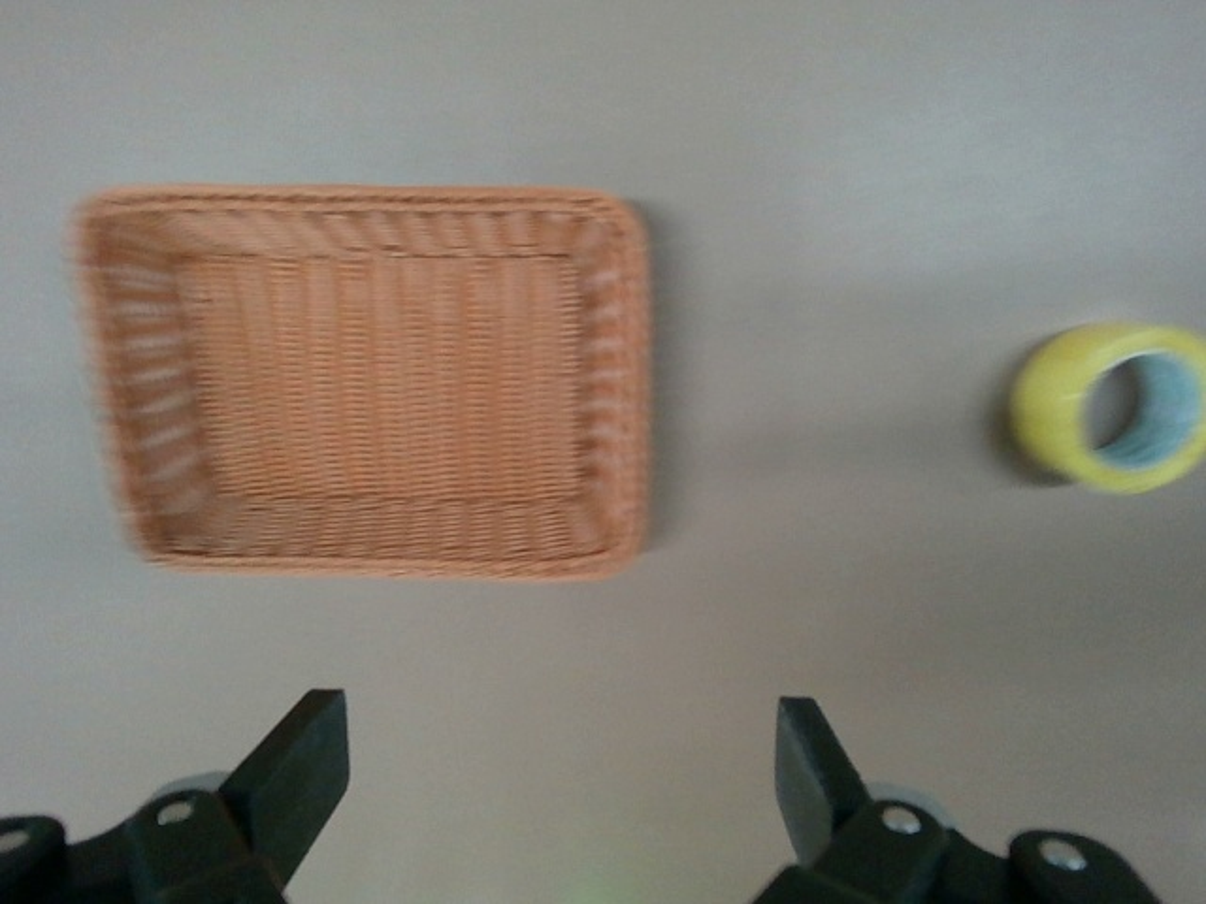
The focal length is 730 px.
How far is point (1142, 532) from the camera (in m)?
0.541
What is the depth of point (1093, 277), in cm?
49.7
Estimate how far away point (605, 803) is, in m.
0.596
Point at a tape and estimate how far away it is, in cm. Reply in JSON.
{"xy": [1161, 443], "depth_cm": 49.3}
